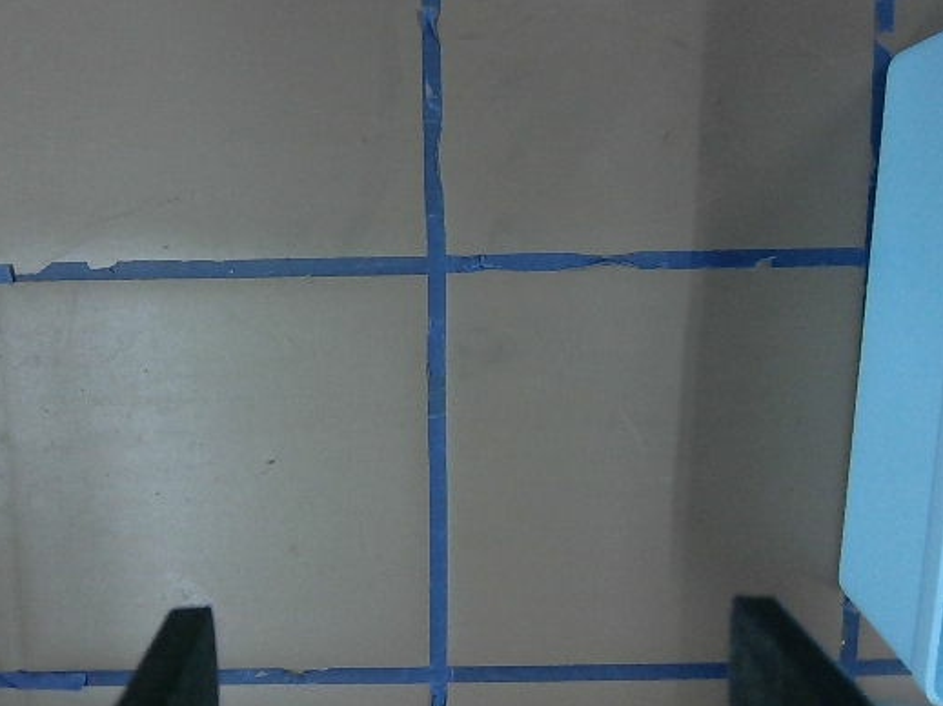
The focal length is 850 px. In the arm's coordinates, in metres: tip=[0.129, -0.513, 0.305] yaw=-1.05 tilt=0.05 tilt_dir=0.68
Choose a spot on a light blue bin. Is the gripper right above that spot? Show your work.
Light blue bin: at (912, 544)
Where the gripper would land: (432, 385)
Error right in the image ≈ 0.225 m
Error up in the image ≈ -0.070 m
Image right, in the arm's axes = (cos(yaw), sin(yaw)) = (cos(-1.05), sin(-1.05)) = (0.498, -0.867)
Image up, in the arm's axes = (-sin(yaw), cos(yaw)) = (0.867, 0.498)
Move = error right × image right + error up × image up = 0.225 × (0.498, -0.867) + (-0.070) × (0.867, 0.498) = (0.051, -0.230) m
New position = tip + move = (0.129, -0.513) + (0.051, -0.230) = (0.180, -0.743) m
Length of the move = √(0.051² + (-0.230)²) = 0.236 m
Lined up (within 0.02 m)? 0.236 ≥ 0.02, so no
